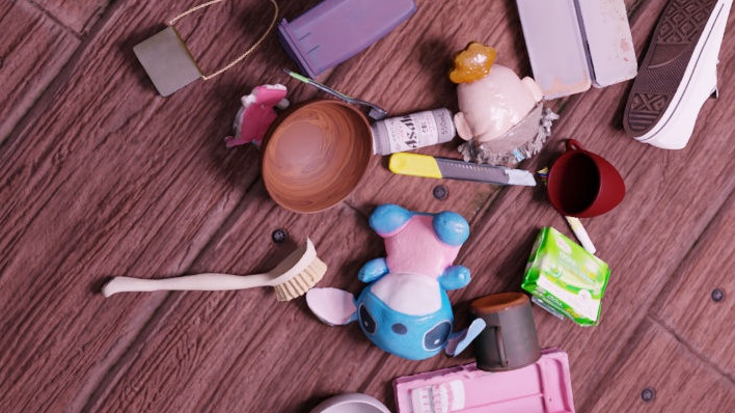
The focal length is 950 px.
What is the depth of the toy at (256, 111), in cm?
116.8
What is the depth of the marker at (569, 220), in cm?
125.8
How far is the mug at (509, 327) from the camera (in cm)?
119.9
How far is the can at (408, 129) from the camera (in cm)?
120.3
